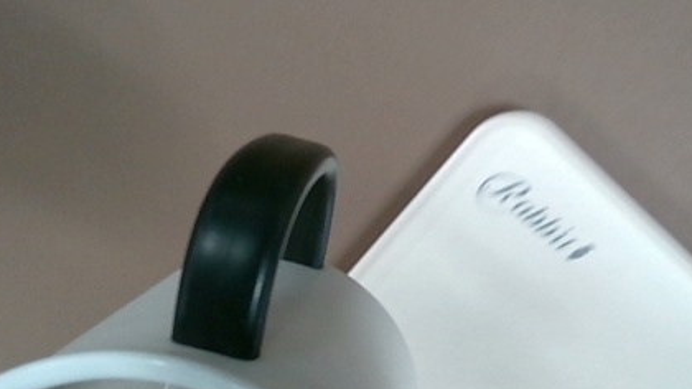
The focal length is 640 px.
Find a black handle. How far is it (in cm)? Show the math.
Pixel: (256, 246)
Endpoints: (228, 356), (287, 135)
Apparent size = sqrt((287 - 228)**2 + (356 - 135)**2) = 229 px
Physical size ~ 4.2 cm
Depth = focal length * physical size / apparent size = 640 * 4.2 / 229 = 11.7 cm
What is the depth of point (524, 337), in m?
0.43
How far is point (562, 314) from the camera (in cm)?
42.8
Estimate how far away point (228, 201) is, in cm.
10.9
